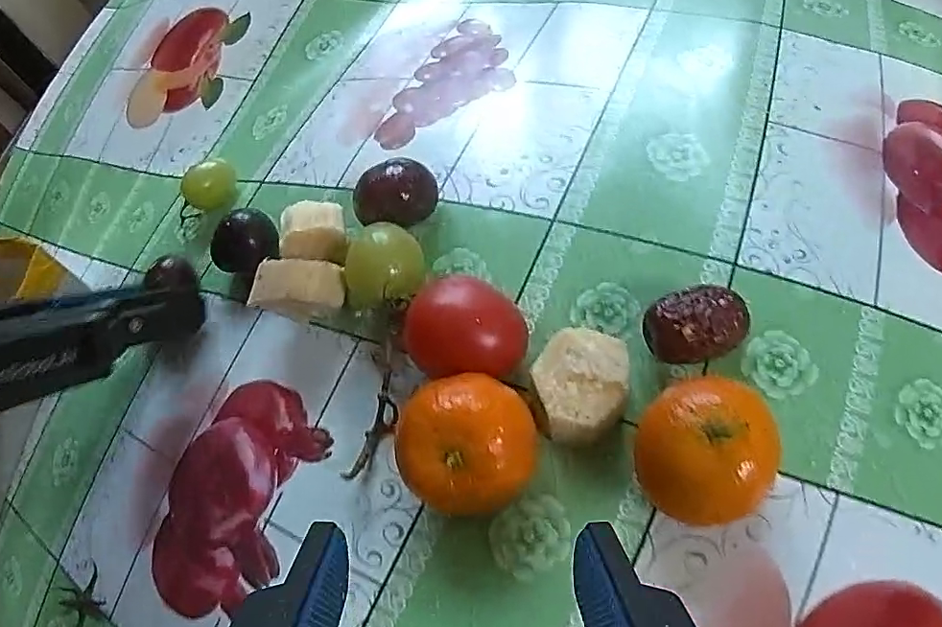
The orange near <710, 446> lies at roughly 12 centimeters from the camera.
The distance separating the green fruit near <385, 265> and the red tomato near <464, 325> is roughly 4 centimeters.
Of the dark round fruit near <400, 191> and the red tomato near <464, 325>, the shallower in depth is the red tomato.
